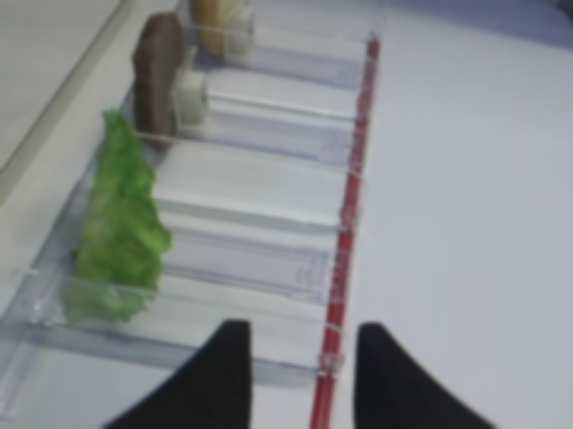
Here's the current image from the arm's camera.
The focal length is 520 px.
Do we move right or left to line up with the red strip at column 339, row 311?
right
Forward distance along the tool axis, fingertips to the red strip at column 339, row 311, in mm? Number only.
179
